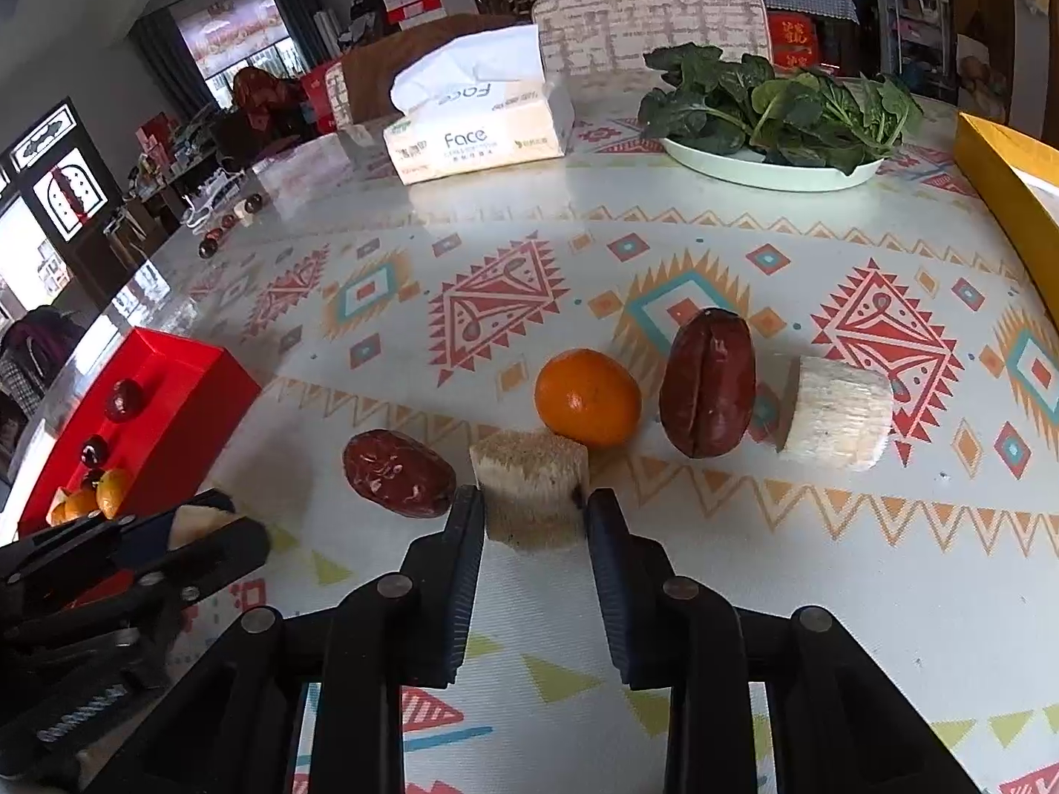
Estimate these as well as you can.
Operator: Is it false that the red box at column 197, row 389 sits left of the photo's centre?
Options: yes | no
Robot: no
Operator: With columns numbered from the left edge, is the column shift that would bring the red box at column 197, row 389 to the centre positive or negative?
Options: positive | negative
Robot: positive
